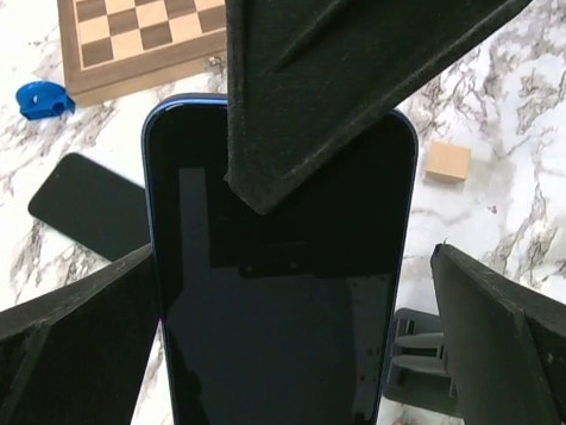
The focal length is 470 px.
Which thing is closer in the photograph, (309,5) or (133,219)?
(309,5)

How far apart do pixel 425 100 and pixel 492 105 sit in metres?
0.064

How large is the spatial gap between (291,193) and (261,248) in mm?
18

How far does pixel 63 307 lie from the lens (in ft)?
0.320

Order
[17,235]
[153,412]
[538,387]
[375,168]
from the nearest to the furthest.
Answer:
[538,387], [375,168], [153,412], [17,235]

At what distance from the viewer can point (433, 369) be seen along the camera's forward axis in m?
0.287

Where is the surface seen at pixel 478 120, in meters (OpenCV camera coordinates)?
(0.183, -0.086, 0.421)

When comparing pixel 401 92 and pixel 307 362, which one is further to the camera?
pixel 307 362

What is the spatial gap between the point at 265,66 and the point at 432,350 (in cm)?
24.7

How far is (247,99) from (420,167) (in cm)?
33.5

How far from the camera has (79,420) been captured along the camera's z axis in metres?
0.100

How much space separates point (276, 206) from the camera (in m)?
0.125

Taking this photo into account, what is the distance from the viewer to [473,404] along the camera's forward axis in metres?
0.110

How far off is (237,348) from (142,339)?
0.028 metres

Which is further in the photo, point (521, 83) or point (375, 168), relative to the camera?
point (521, 83)

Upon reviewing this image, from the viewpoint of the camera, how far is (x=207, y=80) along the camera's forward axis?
0.478 metres

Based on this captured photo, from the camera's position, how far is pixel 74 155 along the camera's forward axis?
0.456 m

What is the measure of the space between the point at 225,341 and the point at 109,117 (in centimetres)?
39.4

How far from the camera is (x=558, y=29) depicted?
443 mm

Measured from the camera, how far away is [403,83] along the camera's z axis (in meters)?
0.098

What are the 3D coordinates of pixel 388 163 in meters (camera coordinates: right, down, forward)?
(0.028, -0.013, 0.120)

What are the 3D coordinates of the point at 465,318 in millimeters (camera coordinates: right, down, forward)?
(47, 27, 116)

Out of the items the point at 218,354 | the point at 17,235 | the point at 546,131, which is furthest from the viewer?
the point at 17,235
